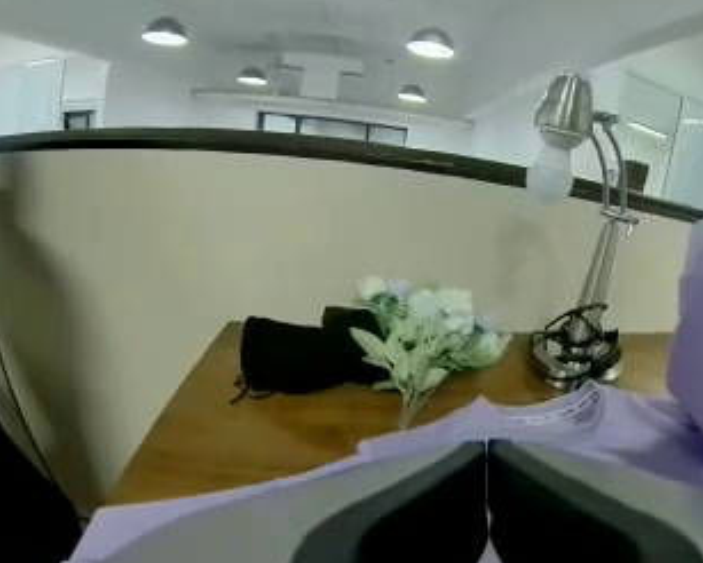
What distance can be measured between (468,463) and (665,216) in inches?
26.63

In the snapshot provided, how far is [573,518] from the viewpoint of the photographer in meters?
0.058

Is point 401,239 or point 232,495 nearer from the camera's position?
point 232,495

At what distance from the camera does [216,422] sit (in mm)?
366

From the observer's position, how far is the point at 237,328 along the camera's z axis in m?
0.553

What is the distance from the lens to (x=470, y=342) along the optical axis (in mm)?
419

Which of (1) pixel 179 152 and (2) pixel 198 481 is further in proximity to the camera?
(1) pixel 179 152

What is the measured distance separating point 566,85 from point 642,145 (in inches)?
148.14

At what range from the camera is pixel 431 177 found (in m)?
0.482

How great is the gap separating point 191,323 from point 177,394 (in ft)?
0.640

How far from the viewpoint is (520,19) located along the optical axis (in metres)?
2.830

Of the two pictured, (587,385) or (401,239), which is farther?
(401,239)

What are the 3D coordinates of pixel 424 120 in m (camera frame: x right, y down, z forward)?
(1.080, -2.684, 5.341)

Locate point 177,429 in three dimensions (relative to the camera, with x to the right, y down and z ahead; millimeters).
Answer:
(-185, 147, 353)

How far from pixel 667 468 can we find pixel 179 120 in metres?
6.308

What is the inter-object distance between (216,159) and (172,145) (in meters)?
0.079

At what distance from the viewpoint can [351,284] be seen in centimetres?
53.9

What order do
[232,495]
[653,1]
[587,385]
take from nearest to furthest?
[232,495] < [587,385] < [653,1]

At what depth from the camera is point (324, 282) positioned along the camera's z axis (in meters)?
0.542

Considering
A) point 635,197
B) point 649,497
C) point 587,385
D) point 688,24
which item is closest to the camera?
point 649,497

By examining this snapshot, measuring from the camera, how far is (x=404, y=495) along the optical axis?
74mm

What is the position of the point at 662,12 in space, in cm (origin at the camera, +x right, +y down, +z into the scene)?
(168.9, -169.1, 116.0)

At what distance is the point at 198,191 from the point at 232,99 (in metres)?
5.852
